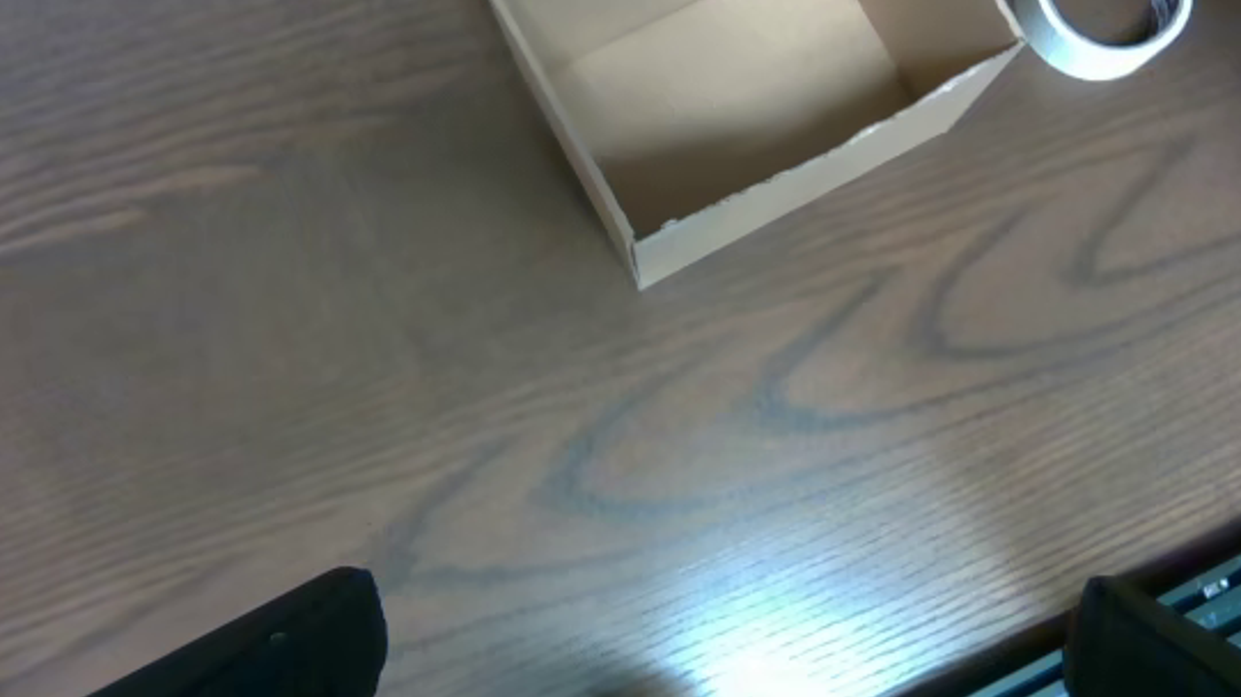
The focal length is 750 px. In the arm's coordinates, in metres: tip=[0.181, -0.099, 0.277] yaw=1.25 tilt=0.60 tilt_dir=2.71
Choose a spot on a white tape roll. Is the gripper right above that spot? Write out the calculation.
White tape roll: pixel (1090, 60)
Going straight down, the gripper lands at: (675, 494)
Error right in the picture ≈ 0.220 m
Error up in the picture ≈ 0.234 m
Picture right, in the arm's axes = (cos(yaw), sin(yaw)) = (cos(1.25), sin(1.25)) = (0.315, 0.949)
Picture up, in the arm's axes = (-sin(yaw), cos(yaw)) = (-0.949, 0.315)
Move = error right · picture right + error up · picture up = 0.220 · (0.315, 0.949) + 0.234 · (-0.949, 0.315) = (-0.153, 0.282) m
New position = tip + move = (0.181, -0.099) + (-0.153, 0.282) = (0.028, 0.183) m
Distance to move = √((-0.153)² + 0.282²) = 0.321 m
Lined up (within 0.02 m)? 0.321 ≥ 0.02, so no
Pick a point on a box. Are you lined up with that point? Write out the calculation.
Box: pixel (748, 63)
Going straight down, the gripper lands at: (675, 494)
Error right in the picture ≈ 0.036 m
Error up in the picture ≈ 0.234 m
Picture right, in the arm's axes = (cos(yaw), sin(yaw)) = (cos(1.25), sin(1.25)) = (0.315, 0.949)
Picture up, in the arm's axes = (-sin(yaw), cos(yaw)) = (-0.949, 0.315)
Move = error right · picture right + error up · picture up = 0.036 · (0.315, 0.949) + 0.234 · (-0.949, 0.315) = (-0.211, 0.108) m
New position = tip + move = (0.181, -0.099) + (-0.211, 0.108) = (-0.030, 0.009) m
Distance to move = √((-0.211)² + 0.108²) = 0.237 m
Lined up (within 0.02 m)? 0.237 ≥ 0.02, so no
